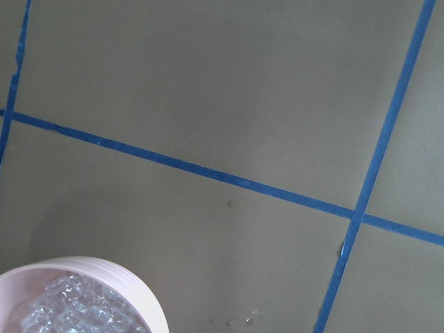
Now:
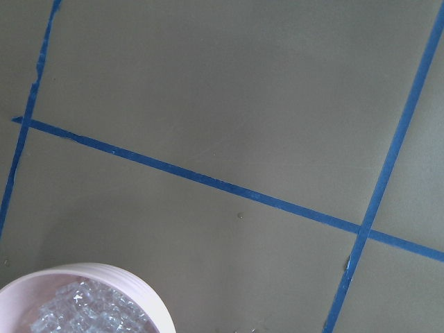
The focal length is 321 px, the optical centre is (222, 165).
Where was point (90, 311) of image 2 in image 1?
[80, 305]
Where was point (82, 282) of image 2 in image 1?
[71, 276]
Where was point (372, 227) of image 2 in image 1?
[365, 212]
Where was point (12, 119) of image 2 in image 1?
out of view
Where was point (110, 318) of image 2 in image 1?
[100, 311]
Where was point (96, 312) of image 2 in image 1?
[86, 306]
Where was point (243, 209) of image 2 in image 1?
[232, 197]
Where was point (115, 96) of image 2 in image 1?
[97, 85]
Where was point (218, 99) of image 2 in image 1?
[203, 84]
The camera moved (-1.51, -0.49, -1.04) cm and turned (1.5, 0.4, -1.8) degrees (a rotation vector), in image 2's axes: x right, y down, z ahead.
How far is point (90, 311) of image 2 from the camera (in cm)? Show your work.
Same point in image 1: (80, 305)
Lens distortion: small
Without the rotation = (80, 305) rotated by (-1.5, -0.4, 1.8) degrees = (71, 311)
Shift in x = 71 - 90 = -19 px
Pixels from centre = 71 - 222 = -151 px
Depth = (focal length × move right - pixels from centre × move ahead) / shift = (321 × (-1.51) - (-151) × (-1.04)) / (-19) = (-484.71 - 157.04) / (-19) = -641.75 / (-19) = 33.8 cm
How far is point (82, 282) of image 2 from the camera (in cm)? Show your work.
Same point in image 1: (71, 276)
Lens distortion: small
Without the rotation = (71, 276) rotated by (-1.5, -0.4, 1.8) degrees = (63, 281)
Shift in x = 63 - 82 = -19 px
Pixels from centre = 63 - 222 = -159 px
Depth = (focal length × move right - pixels from centre × move ahead) / shift = (321 × (-1.51) - (-159) × (-1.04)) / (-19) = (-484.71 - 165.36) / (-19) = -650.07 / (-19) = 34.2 cm
